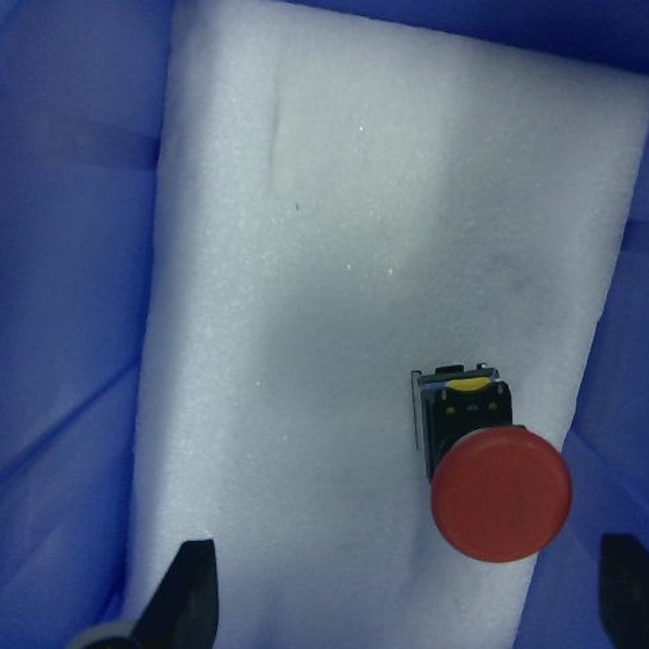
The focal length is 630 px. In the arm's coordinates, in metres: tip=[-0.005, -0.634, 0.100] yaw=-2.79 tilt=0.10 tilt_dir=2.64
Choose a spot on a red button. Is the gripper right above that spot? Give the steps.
Red button: at (502, 487)
Going straight down, the gripper lands at: (373, 435)
Error right in the picture ≈ 0.028 m
Error up in the picture ≈ 0.013 m (measured in the arm's xy plane; from this camera angle, the point appears below the landing spot)
Picture right, in the arm's axes = (cos(yaw), sin(yaw)) = (cos(-2.79), sin(-2.79)) = (-0.939, -0.344)
Picture up, in the arm's axes = (-sin(yaw), cos(yaw)) = (0.344, -0.939)
Move = error right × picture right + error up × picture up = 0.028 × (-0.939, -0.344) + 0.013 × (0.344, -0.939) = (-0.022, -0.022) m
New position = tip + move = (-0.005, -0.634) + (-0.022, -0.022) = (-0.027, -0.656) m
Length of the move = √((-0.022)² + (-0.022)²) = 0.031 m
Lined up (within 0.02 m)? 0.031 ≥ 0.02, so no
